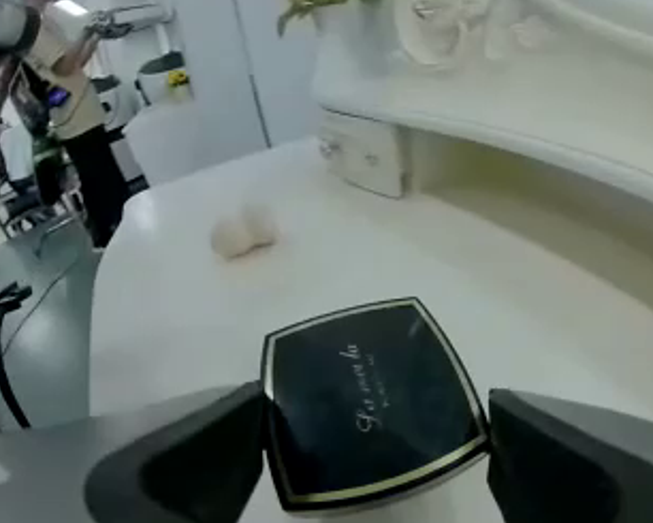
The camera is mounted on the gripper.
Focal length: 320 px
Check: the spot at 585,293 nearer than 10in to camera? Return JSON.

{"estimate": true}

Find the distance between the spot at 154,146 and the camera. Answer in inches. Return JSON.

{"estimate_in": 53.5}

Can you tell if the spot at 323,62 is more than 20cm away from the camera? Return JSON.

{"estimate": true}

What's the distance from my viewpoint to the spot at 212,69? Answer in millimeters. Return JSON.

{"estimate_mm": 1249}

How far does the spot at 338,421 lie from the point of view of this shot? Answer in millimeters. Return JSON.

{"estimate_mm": 102}

